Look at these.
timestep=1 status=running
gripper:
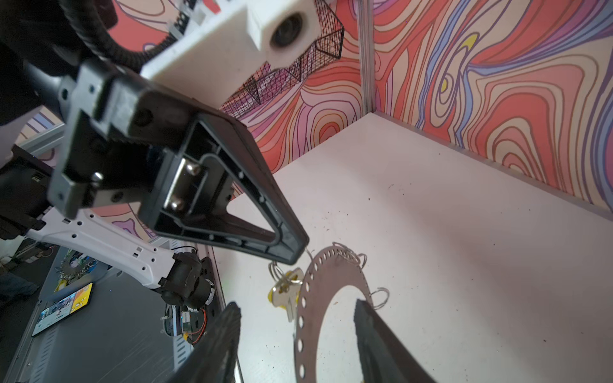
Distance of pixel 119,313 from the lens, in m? 0.560m
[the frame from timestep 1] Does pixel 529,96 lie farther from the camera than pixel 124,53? Yes
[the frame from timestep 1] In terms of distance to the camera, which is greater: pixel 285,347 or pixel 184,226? Pixel 285,347
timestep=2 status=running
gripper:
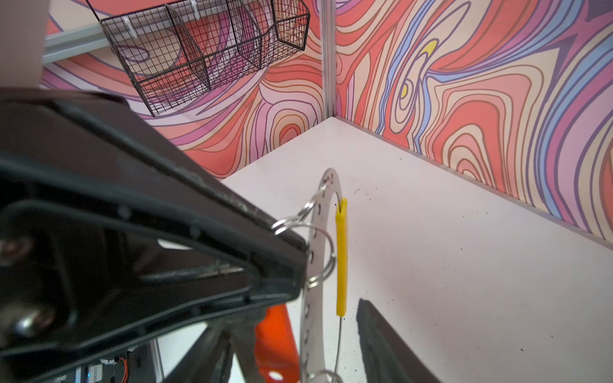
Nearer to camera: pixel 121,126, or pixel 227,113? Pixel 121,126
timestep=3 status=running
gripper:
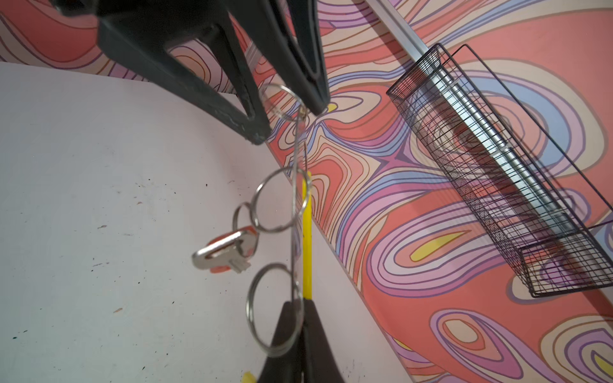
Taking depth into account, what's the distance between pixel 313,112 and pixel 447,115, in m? 0.519m
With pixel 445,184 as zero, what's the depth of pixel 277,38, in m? -0.433m
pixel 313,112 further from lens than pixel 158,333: No
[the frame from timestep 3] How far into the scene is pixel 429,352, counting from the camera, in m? 0.591m
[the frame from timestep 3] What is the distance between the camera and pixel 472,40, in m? 0.430m
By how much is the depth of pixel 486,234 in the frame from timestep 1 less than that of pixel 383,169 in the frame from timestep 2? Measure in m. 0.149m
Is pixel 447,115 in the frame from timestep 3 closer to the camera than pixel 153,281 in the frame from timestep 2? No
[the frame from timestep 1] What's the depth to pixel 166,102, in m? 0.088m
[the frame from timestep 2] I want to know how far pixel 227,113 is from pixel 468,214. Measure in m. 0.640m
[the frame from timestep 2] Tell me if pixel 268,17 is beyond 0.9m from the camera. No
